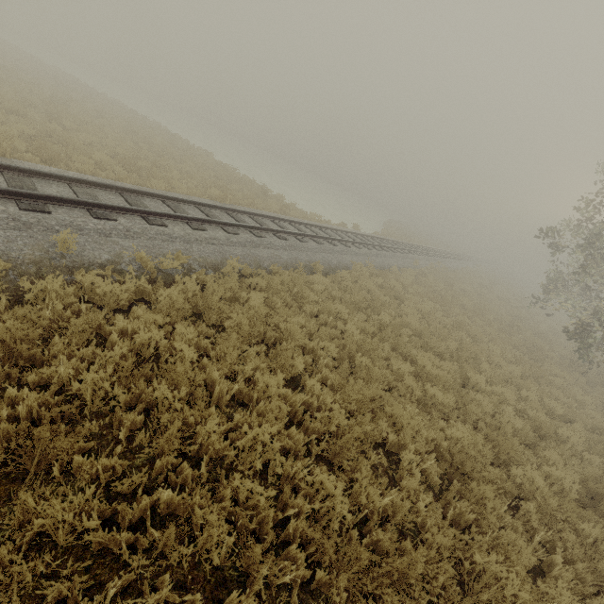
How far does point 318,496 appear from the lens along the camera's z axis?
13.0 feet

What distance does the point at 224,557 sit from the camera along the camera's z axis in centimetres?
300

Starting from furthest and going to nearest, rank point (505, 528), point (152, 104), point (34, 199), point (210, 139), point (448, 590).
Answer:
point (152, 104), point (210, 139), point (34, 199), point (505, 528), point (448, 590)

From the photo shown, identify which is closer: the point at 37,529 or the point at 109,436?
the point at 37,529

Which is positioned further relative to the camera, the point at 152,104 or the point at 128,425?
the point at 152,104

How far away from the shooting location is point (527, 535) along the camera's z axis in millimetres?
4910

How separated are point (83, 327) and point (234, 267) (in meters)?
3.81

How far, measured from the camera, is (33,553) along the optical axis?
2.64m

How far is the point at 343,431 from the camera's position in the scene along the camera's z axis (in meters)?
5.12

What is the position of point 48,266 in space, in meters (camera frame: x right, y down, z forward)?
(-4.39, -0.61, 5.23)

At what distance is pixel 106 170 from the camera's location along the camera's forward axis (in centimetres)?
1138

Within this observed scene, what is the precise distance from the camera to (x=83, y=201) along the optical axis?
6.82 m

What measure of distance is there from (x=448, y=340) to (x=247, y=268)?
7.19 metres

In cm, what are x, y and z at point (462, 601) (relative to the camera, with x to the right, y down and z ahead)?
(185, 345, 347)

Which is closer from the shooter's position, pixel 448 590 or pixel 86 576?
pixel 86 576

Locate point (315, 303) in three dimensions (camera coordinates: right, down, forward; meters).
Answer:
(0.40, 0.04, 8.82)

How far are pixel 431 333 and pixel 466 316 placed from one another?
4928mm

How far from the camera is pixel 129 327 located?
4.94 metres

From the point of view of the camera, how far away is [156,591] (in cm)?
276

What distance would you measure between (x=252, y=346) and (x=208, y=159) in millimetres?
20400

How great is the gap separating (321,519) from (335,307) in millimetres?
5552

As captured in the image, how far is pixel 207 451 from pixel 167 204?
26.4 ft

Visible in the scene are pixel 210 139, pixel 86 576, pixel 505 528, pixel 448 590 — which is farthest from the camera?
pixel 210 139
